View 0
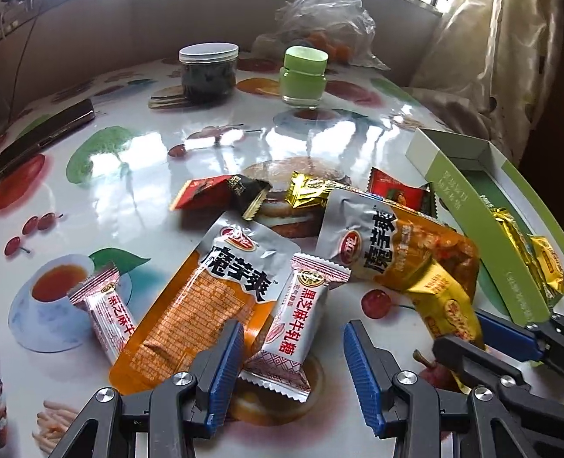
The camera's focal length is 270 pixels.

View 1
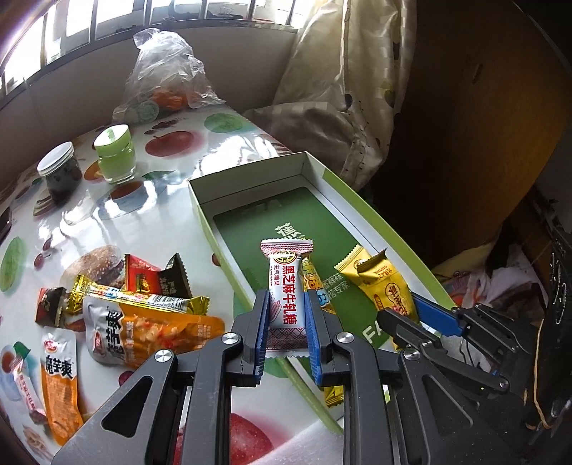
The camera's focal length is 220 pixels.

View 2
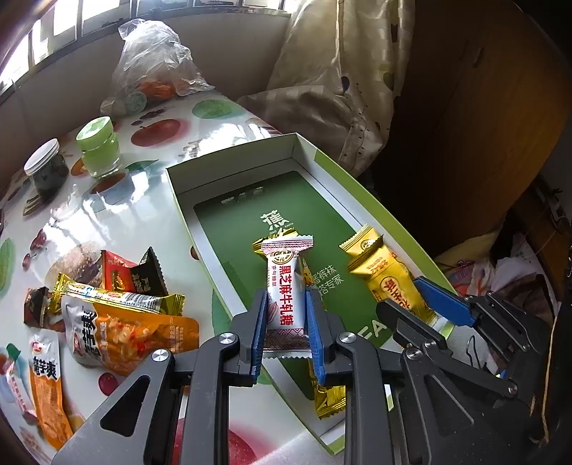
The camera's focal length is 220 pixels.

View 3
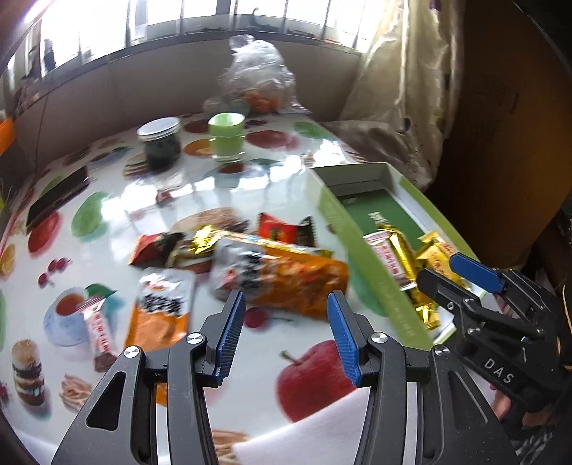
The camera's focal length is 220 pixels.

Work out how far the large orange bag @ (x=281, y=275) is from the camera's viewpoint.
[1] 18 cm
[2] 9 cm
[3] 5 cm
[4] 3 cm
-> 1
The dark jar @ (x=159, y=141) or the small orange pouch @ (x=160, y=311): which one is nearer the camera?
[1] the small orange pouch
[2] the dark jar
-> 1
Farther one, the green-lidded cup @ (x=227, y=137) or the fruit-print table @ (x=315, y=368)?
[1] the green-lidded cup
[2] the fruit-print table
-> 1
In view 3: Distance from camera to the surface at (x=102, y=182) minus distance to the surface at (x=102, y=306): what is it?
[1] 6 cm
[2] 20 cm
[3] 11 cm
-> 3
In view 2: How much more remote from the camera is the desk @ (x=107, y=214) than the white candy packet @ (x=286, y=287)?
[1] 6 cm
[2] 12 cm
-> 1
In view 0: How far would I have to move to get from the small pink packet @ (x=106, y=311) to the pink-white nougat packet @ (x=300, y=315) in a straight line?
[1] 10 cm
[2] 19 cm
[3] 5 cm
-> 1
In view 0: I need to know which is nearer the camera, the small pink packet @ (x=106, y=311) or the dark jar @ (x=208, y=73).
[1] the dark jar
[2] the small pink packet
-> 2
